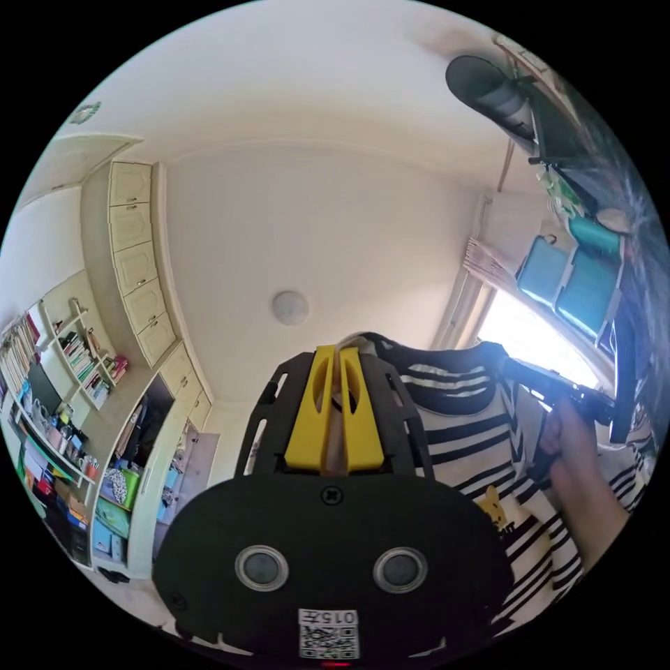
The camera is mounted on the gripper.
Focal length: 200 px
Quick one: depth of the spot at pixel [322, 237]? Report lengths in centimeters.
166.5 cm
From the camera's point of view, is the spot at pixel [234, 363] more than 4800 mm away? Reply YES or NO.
NO
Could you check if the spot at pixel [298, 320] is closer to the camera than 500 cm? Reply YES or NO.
YES
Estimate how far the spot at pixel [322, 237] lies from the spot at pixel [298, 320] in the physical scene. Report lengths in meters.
0.897 m
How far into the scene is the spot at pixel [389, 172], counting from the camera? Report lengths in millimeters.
1372 mm
